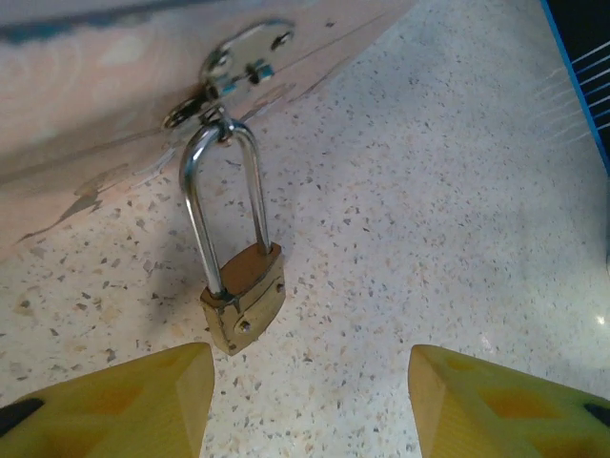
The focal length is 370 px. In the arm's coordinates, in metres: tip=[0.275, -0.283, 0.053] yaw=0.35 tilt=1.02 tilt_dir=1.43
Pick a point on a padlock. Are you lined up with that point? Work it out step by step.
Padlock: at (245, 298)
Where the gripper would land, going straight down: (234, 367)
Offset right in the image ≈ -0.010 m, ignoring height (the point only appears right of the landing spot because of the viewpoint)
Offset up in the image ≈ 0.019 m
Image right, in the arm's axes = (cos(yaw), sin(yaw)) = (cos(0.35), sin(0.35)) = (0.939, 0.343)
Image up, in the arm's axes = (-sin(yaw), cos(yaw)) = (-0.343, 0.939)
Move = offset right × image right + offset up × image up = -0.010 × (0.939, 0.343) + 0.019 × (-0.343, 0.939) = (-0.016, 0.014) m
New position = tip + move = (0.275, -0.283) + (-0.016, 0.014) = (0.259, -0.269) m
Length of the move = √((-0.016)² + 0.014²) = 0.021 m
Lined up (within 0.02 m)? 0.021 ≥ 0.02, so no
